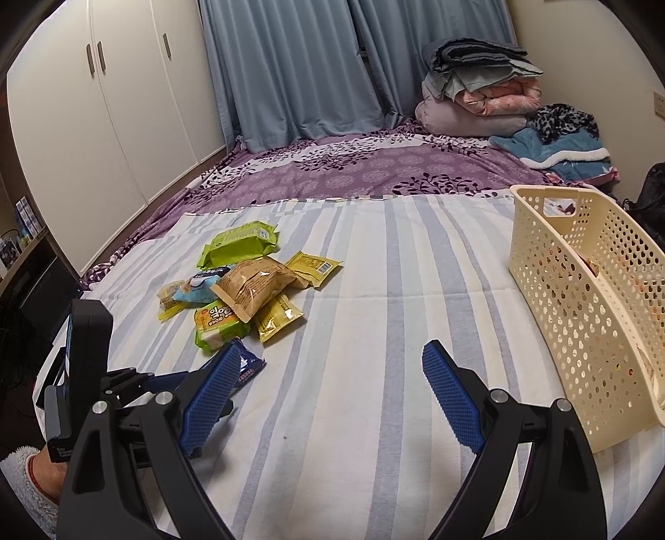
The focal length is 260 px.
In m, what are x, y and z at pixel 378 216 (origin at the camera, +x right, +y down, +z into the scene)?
(0.083, -0.104, 0.450)

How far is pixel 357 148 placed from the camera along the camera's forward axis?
1048mm

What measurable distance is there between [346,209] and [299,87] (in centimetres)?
113.4

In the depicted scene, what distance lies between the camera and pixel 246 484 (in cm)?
14.2

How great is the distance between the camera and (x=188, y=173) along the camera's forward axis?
109.1 centimetres

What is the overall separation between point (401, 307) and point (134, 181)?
109.7 centimetres

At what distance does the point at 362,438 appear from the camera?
0.551 feet

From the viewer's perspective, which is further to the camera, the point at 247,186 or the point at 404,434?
the point at 247,186

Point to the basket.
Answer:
[582,315]

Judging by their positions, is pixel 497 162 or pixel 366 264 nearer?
pixel 366 264

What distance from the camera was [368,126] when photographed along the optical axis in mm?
1229

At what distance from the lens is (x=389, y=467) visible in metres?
0.144

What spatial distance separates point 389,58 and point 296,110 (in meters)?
0.613

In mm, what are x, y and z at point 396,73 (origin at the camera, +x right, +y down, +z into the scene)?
(354, -1101, 1051)

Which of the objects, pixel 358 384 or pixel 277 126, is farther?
pixel 277 126

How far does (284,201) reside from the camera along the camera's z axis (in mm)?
733

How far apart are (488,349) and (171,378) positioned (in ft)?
1.033

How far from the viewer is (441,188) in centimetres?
65.2
